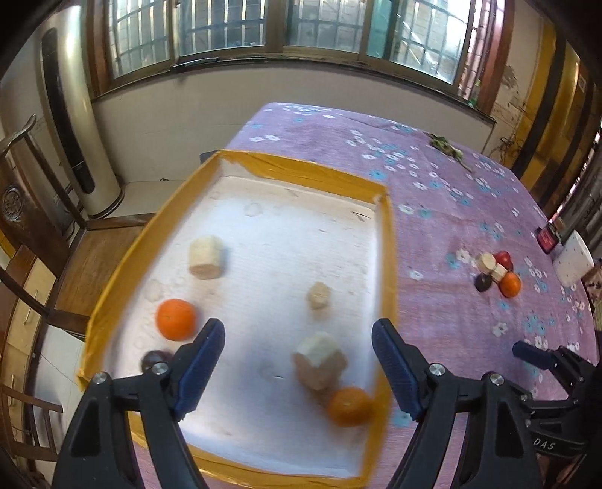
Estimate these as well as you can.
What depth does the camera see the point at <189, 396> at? 65 millimeters
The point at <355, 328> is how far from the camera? 196 millimeters
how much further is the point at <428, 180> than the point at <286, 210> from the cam 94 millimeters
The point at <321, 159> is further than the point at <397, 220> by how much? 78 millimeters
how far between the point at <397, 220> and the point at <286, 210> 150 millimeters
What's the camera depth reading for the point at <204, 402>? 143 millimeters
